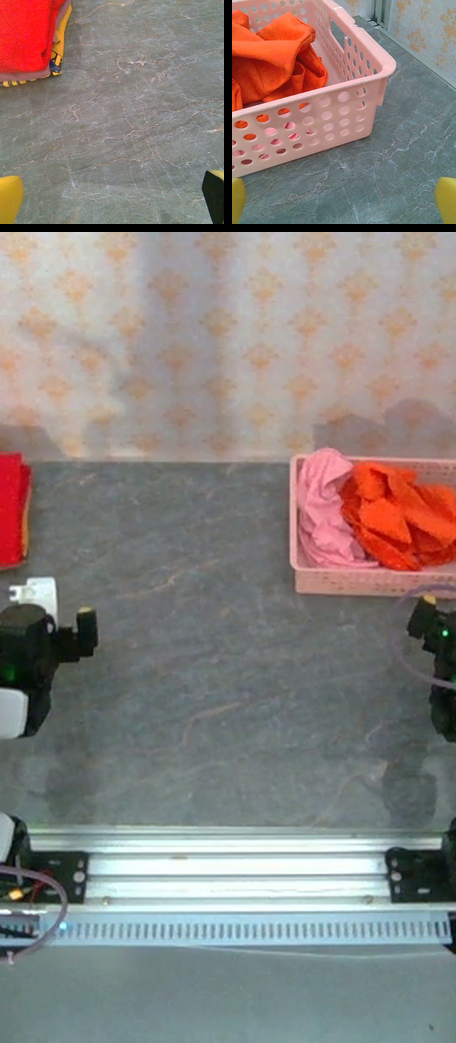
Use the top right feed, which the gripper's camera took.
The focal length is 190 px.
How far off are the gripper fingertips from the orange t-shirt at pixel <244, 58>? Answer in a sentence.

The Euclidean distance from the gripper fingertips to the orange t-shirt at pixel <244, 58> is 176 mm.

